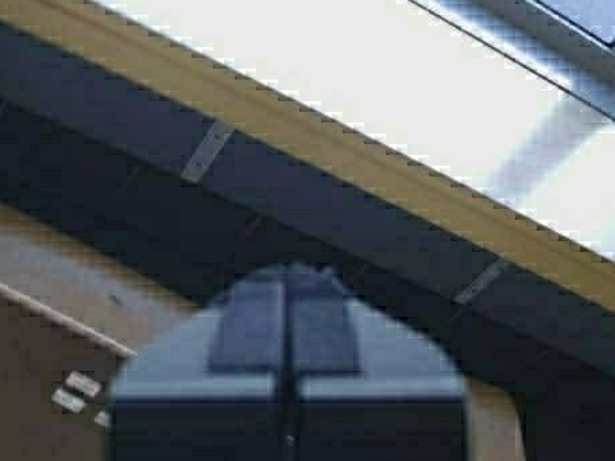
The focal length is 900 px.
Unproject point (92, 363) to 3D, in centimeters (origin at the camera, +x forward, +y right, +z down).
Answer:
(64.7, -15.6, 9.6)

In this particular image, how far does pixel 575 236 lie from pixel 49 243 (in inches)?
29.91

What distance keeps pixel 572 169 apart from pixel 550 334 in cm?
62.7

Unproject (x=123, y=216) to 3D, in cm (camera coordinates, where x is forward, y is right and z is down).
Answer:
(181.7, -37.4, -2.9)

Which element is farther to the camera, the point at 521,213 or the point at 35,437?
the point at 521,213

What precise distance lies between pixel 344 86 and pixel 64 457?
0.706 m

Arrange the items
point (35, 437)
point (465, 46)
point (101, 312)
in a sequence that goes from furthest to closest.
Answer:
point (465, 46) > point (101, 312) > point (35, 437)

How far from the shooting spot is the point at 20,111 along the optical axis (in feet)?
5.427

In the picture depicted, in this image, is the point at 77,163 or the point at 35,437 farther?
the point at 77,163

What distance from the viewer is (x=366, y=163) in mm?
1258

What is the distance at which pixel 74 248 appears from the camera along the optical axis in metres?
1.186

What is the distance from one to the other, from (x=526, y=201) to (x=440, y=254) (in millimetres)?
596

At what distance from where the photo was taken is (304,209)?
1.847 metres

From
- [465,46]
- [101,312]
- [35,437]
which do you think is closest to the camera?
[35,437]

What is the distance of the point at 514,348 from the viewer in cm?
205.1

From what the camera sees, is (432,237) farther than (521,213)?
Yes

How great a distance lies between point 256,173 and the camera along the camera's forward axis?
1788 mm

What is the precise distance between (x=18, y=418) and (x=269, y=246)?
117.4 cm

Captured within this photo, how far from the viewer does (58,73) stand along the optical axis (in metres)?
1.642

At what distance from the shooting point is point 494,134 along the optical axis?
1.437 meters

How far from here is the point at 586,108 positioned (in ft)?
5.636

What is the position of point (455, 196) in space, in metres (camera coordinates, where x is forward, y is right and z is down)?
(1.290, 0.211, -0.049)

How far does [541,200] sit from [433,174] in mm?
205
